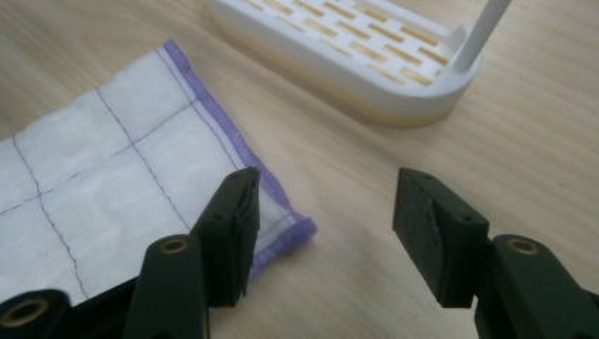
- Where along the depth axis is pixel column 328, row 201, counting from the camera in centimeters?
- I'd say 14.3 centimetres.
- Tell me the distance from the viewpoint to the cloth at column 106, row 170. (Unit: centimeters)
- The cloth at column 106, row 170 sits about 15.3 centimetres away.
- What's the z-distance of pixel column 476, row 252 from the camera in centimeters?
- Its depth is about 6.9 centimetres.
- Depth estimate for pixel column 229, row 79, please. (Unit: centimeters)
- It's about 17.5 centimetres away.
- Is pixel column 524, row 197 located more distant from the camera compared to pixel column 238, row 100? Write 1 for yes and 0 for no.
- 0
